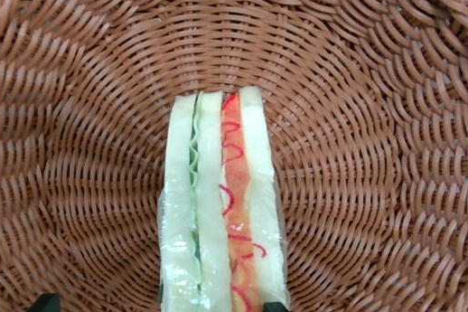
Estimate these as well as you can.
Q: If this image were displayed mirrored, would the part of the basket at x=37, y=146 show up on the left or right half? Return JSON.
A: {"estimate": "right"}
Q: Does dragging the basket at x=37, y=146 leftward take it away from the middle of the image? Return JSON.
A: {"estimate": "yes"}
